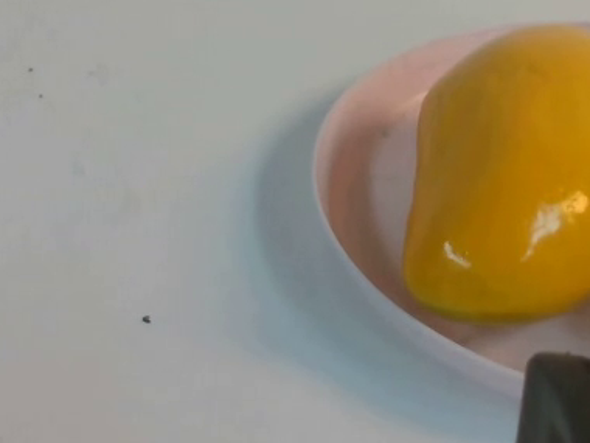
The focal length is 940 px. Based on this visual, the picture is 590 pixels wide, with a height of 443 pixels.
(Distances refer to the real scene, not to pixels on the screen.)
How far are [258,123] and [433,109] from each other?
8.3 cm

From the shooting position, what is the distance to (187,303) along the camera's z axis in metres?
0.288

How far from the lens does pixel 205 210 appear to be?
0.320 m

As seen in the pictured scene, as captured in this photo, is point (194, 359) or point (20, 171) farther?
point (20, 171)

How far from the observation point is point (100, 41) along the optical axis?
39.7 centimetres

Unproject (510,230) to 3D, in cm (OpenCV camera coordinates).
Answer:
(5.5, 0.2, 24.5)

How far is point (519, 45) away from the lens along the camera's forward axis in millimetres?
288

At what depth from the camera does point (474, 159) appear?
10.30 inches

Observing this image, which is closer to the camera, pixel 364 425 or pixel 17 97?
pixel 364 425

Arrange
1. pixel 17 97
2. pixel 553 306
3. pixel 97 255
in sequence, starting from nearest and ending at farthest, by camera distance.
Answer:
1. pixel 553 306
2. pixel 97 255
3. pixel 17 97

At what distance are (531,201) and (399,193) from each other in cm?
8.1

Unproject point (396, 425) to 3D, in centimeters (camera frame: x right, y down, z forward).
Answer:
(2.7, 5.5, 25.7)

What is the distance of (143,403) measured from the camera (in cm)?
25.9

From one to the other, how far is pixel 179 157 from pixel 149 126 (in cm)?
2.2

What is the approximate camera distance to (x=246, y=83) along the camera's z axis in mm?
377

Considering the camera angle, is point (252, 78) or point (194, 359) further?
point (252, 78)

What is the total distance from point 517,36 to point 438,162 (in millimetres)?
52

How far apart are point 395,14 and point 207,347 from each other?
20.3 centimetres

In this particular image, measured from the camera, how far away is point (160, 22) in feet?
1.344

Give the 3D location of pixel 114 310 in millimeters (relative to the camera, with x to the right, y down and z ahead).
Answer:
(-55, 27, 285)

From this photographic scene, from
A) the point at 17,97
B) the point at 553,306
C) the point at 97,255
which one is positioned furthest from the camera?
the point at 17,97

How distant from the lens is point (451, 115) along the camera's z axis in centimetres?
28.3

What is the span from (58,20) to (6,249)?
14.3 centimetres
